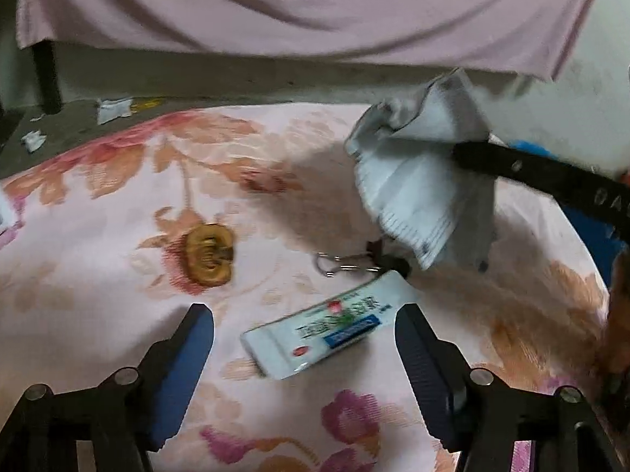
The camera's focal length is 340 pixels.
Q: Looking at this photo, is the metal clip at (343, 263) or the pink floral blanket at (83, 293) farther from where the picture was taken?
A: the metal clip
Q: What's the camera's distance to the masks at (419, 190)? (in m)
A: 0.146 metres
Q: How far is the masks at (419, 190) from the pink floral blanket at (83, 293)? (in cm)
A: 15.1 centimetres
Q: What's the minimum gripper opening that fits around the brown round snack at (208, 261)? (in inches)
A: 0.9 inches
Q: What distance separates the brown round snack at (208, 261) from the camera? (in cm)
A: 13.4 centimetres
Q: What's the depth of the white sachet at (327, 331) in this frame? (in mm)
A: 122 millimetres
